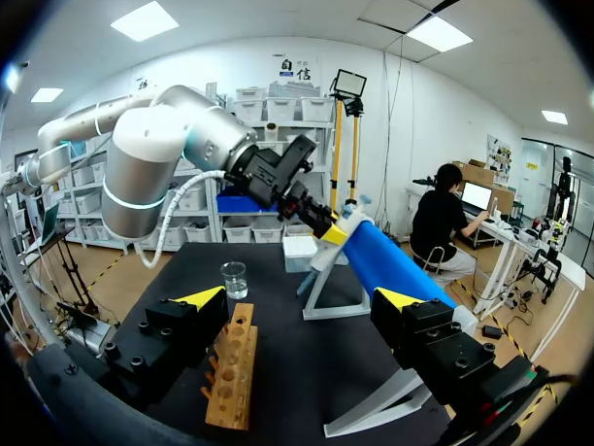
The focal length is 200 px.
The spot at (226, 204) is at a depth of 1.84 m.
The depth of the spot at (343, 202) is 2.47 m.
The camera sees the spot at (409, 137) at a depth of 2.29 m.
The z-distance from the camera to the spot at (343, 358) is 0.33 m.
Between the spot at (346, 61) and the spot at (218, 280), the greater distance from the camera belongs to the spot at (346, 61).
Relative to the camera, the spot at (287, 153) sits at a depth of 0.25 m.
